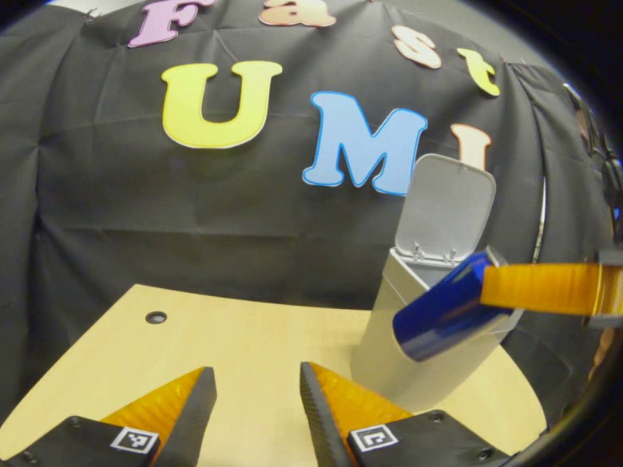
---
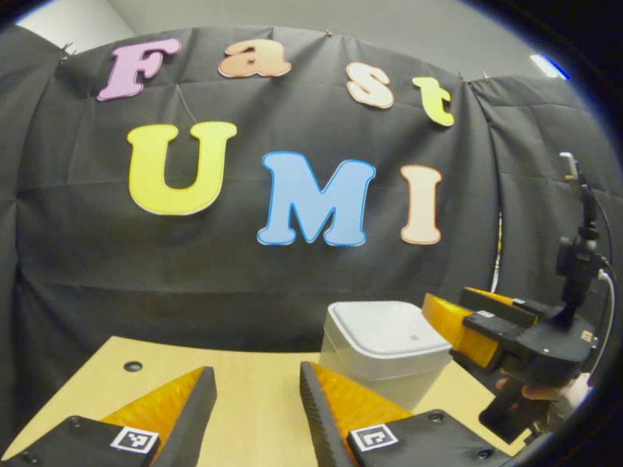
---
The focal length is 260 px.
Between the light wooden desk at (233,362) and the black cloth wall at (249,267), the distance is 14.0in.
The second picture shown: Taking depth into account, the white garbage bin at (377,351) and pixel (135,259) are 29.0in apart.
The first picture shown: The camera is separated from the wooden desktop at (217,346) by 20.8in.
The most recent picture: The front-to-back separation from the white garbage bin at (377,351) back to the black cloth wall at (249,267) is 17.6in.
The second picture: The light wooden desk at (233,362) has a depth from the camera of 26.7in.
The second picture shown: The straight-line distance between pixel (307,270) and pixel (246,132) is 21.4in.
